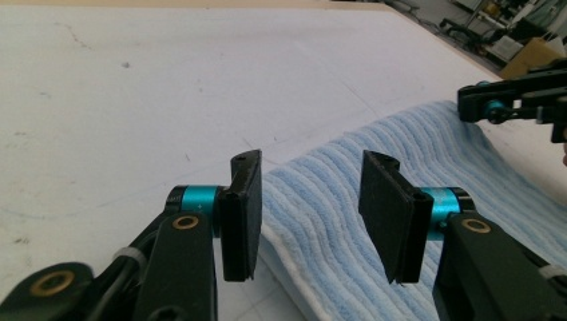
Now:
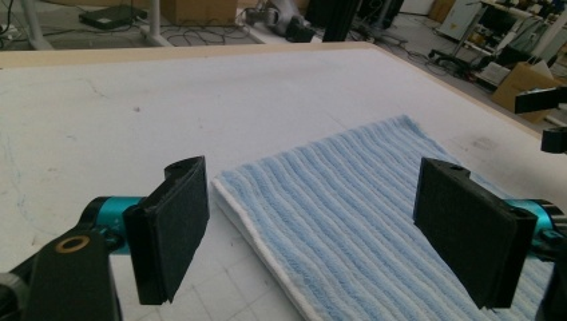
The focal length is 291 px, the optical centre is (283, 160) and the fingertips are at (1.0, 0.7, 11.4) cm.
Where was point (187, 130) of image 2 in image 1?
[186, 93]
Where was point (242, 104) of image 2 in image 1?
[248, 66]
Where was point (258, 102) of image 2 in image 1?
[266, 64]
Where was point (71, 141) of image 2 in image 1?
[45, 99]
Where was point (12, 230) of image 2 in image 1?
out of view
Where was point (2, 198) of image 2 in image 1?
out of view
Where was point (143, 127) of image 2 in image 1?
[133, 87]
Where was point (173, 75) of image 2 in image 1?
[169, 27]
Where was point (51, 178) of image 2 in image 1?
[19, 144]
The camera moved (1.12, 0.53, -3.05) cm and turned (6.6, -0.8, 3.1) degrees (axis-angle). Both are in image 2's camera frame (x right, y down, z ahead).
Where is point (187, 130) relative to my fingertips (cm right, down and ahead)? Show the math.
Match in image 1: (186, 93)
Lens distortion: small
Without the rotation = (186, 93) rotated by (-6.6, 0.8, -3.1) degrees = (190, 133)
Shift in x = 190 − 187 = 3 px, too small to triangulate
Estimated depth ≈ 25.5 cm
Right of the camera = (x − centre x) × depth / focal length = (187 − 283) × 25.5 / 291 = -8.4 cm
Down from the camera = (y − centre y) × depth / focal length = (130 − 160) × 25.5 / 291 = -2.6 cm
From the fingertips = (right, down, depth) − fingertips = (-8.4, -2.6, 25.5) − (1.0, 0.7, 11.4) = (-9.4, -3.3, 14.1) cm
Would the fingertips close on that exact spot? no
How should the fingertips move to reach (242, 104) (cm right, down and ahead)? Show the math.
Match in image 1: (248, 66)
Lens distortion: small
Without the rotation = (248, 66) rotated by (-6.6, 0.8, -3.1) degrees = (249, 104)
Shift in x = 249 − 242 = 7 px, too small to triangulate
Estimated depth ≈ 30.9 cm
Right of the camera = (x − centre x) × depth / focal length = (242 − 283) × 30.9 / 291 = -4.4 cm
Down from the camera = (y − centre y) × depth / focal length = (104 − 160) × 30.9 / 291 = -5.9 cm
From the fingertips = (right, down, depth) − fingertips = (-4.4, -5.9, 30.9) − (1.0, 0.7, 11.4) = (-5.4, -6.6, 19.5) cm
Would the fingertips close on that exact spot? no
